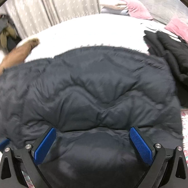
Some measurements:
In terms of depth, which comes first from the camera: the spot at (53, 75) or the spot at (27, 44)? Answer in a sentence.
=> It looks like the spot at (53, 75) is nearer.
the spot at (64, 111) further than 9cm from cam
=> yep
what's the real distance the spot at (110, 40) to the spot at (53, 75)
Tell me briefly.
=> Close to 28.9cm.
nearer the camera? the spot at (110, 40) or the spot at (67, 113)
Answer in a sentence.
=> The spot at (67, 113) is nearer the lens.
